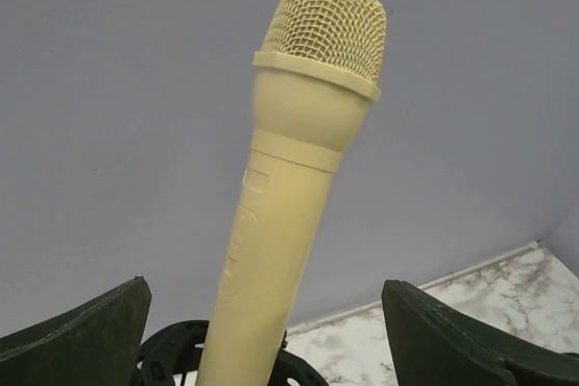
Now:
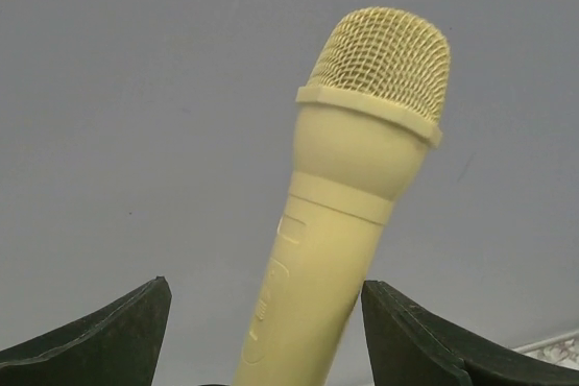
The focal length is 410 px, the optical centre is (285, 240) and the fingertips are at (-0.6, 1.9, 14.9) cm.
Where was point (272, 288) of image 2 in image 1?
[242, 232]
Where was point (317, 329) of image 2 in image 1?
[280, 266]
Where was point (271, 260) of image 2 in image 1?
[239, 207]
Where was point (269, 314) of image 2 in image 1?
[241, 254]
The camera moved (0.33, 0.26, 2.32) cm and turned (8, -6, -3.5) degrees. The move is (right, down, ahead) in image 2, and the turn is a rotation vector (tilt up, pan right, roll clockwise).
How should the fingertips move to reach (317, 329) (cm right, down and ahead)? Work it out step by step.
In image 1: (280, 266)
Lens distortion: small
With the camera's turn undone = (280, 266) rotated by (-8, 6, 3.5) degrees = (320, 326)
Parallax in x = 320 - 317 = 3 px, too small to triangulate
Depth ≈ 13.1 cm
Right of the camera = (x - centre x) × depth / focal length = (317 - 285) × 13.1 / 410 = 1.0 cm
Down from the camera = (y - centre y) × depth / focal length = (329 - 240) × 13.1 / 410 = 2.8 cm
Offset = (right, down, depth) - fingertips = (1.0, 2.8, 13.1) - (-0.6, 1.9, 14.9) = (1.6, 0.9, -1.8) cm
Would the fingertips close on that exact spot? yes
